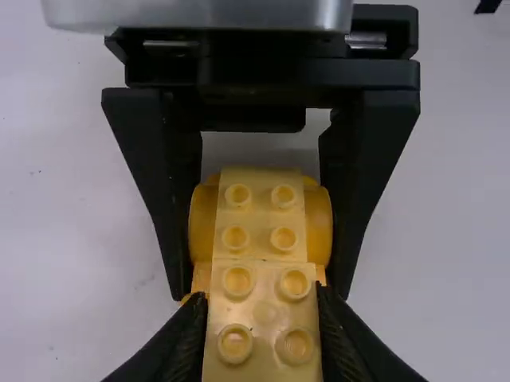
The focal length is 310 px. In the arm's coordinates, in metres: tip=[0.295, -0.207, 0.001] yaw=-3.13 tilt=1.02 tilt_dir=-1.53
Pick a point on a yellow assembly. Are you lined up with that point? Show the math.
Yellow assembly: pixel (263, 263)
Where the gripper would land, going straight down: (263, 306)
Gap right in the image ≈ 0.000 m
Gap up in the image ≈ 0.011 m
Image right, in the arm's axes = (cos(yaw), sin(yaw)) = (cos(-3.13), sin(-3.13)) = (-1.000, -0.012)
Image up, in the arm's axes = (-sin(yaw), cos(yaw)) = (0.012, -1.000)
Move = gap right × image right + gap up × image up = 0.000 × (-1.000, -0.012) + 0.011 × (0.012, -1.000) = (0.000, -0.011) m
Goal = tip + move = (0.295, -0.207) + (0.000, -0.011) = (0.295, -0.218) m
Length of the move = √(0.000² + (-0.011)²) = 0.011 m
Lined up (within 0.02 m)? 0.011 < 0.02, so yes
